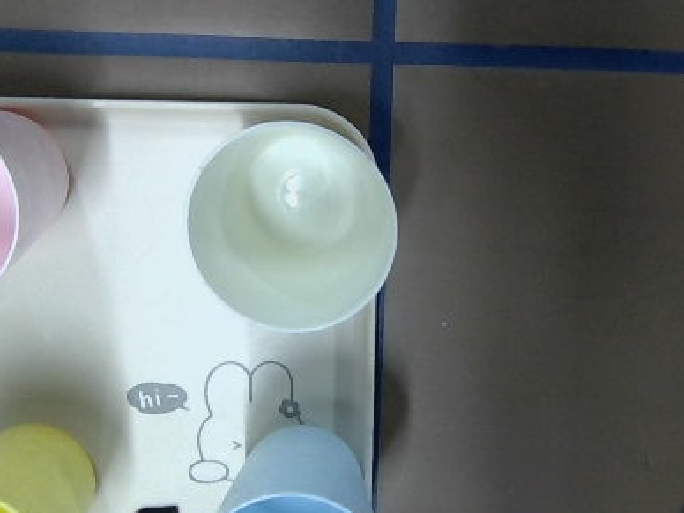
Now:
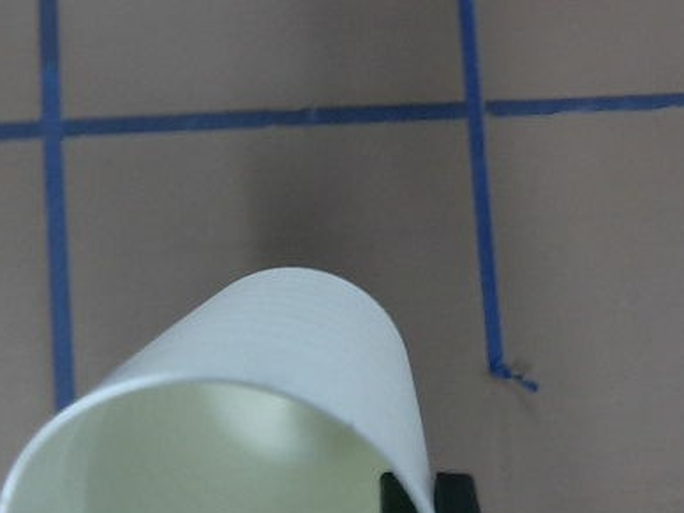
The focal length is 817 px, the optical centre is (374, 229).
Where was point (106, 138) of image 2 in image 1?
out of view
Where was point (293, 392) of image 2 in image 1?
moved
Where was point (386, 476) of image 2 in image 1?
on the gripper
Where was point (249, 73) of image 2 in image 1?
out of view
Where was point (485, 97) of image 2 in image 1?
out of view
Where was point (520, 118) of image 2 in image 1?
out of view
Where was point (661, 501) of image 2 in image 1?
out of view
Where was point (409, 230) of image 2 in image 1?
out of view
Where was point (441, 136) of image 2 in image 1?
out of view
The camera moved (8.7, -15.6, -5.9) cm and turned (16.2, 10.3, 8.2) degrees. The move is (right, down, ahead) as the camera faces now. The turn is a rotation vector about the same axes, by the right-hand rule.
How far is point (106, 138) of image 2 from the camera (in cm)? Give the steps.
Match in image 1: out of view, so can't triangulate
Estimated depth ≈ 44.5 cm
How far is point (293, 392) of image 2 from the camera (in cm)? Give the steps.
Match in image 1: it moved, so can't triangulate
Estimated depth ≈ 13.3 cm
